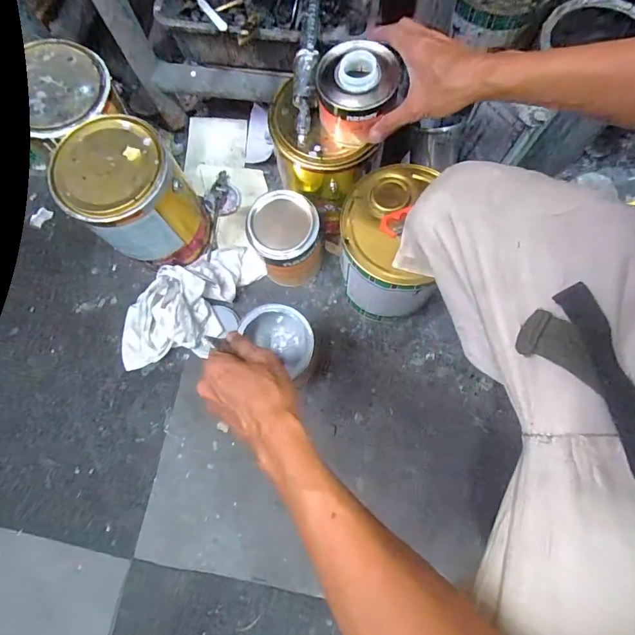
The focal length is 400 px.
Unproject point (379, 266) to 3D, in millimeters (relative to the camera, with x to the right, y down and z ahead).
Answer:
(76, -63, 497)

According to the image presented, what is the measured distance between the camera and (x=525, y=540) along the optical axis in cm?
28.2

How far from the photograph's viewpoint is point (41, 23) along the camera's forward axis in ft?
2.064

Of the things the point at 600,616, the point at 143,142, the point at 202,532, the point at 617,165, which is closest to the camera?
the point at 600,616

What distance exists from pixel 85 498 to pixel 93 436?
0.302ft

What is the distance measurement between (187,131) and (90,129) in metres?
0.238

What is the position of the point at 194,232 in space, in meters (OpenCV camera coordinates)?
(-0.207, -0.142, 0.675)

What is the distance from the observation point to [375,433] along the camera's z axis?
2.073ft

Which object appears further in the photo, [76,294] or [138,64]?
[76,294]

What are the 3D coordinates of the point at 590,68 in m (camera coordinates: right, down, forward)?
(0.232, -0.212, 0.342)

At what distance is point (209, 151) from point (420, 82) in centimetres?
46.1

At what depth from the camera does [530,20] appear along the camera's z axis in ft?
1.893

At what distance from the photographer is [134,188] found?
0.531 m

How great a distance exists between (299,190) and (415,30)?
0.250 meters

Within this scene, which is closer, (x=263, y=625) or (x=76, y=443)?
(x=263, y=625)

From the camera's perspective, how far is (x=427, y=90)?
42.0 cm

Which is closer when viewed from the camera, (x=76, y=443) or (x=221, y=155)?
(x=76, y=443)

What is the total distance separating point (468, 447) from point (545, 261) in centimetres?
37.8

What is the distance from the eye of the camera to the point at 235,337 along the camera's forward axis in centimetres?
42.2

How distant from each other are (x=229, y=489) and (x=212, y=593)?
140mm

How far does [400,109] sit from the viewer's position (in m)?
0.444

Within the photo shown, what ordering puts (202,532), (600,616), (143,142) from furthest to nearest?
1. (202,532)
2. (143,142)
3. (600,616)

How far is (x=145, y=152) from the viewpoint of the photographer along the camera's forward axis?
1.776 feet
